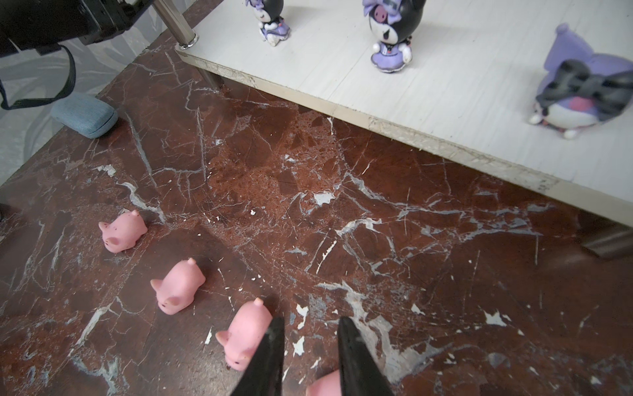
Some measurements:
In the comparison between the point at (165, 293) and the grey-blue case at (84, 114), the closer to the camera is the point at (165, 293).
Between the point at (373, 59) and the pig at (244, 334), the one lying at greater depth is the point at (373, 59).
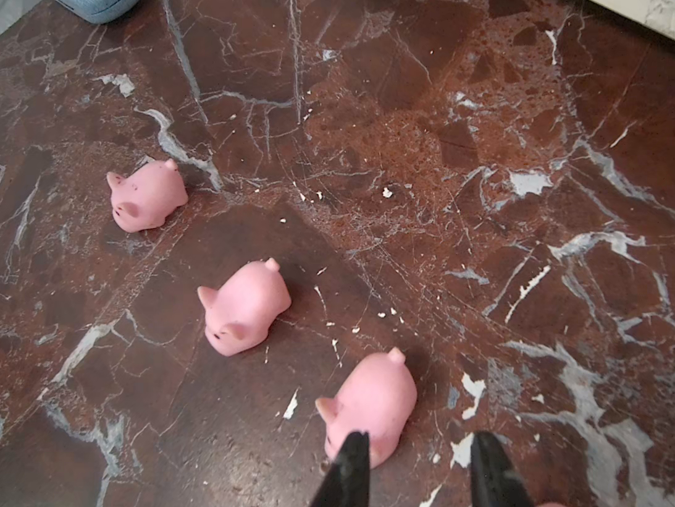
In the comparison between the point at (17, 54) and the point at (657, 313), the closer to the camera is the point at (657, 313).
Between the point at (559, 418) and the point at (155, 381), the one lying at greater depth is the point at (155, 381).
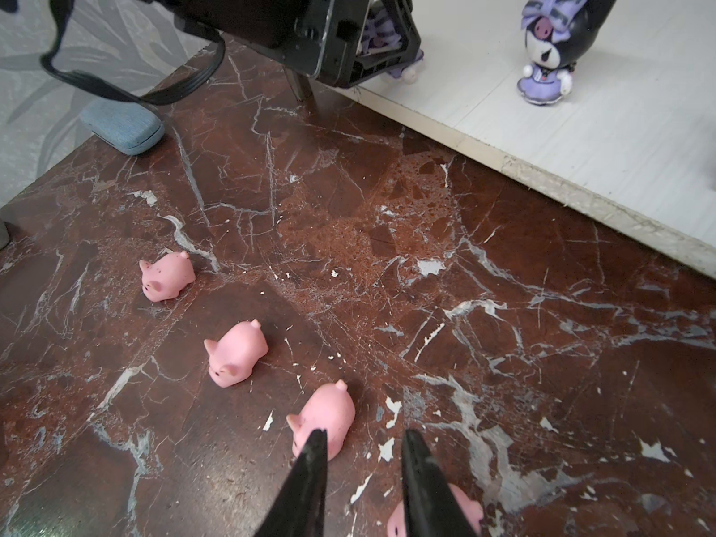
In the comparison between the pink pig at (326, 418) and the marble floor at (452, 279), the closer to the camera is the pink pig.
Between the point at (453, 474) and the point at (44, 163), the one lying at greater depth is the point at (44, 163).
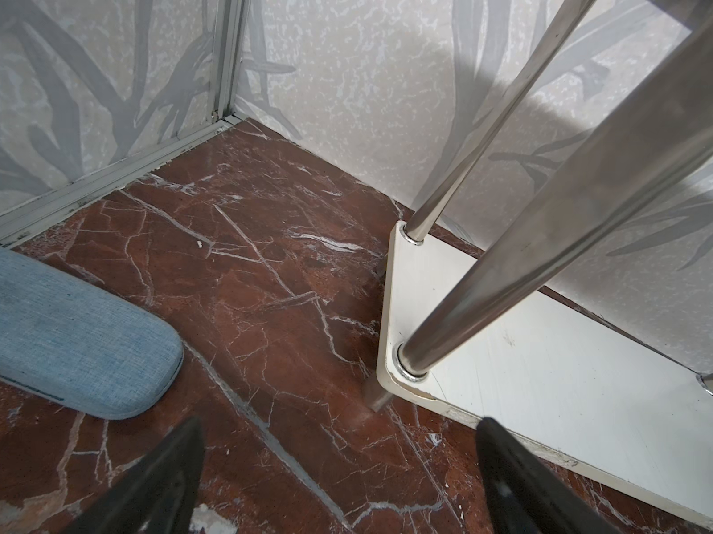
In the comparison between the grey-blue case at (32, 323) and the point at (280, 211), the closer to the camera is the grey-blue case at (32, 323).
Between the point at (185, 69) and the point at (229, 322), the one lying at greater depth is the point at (185, 69).
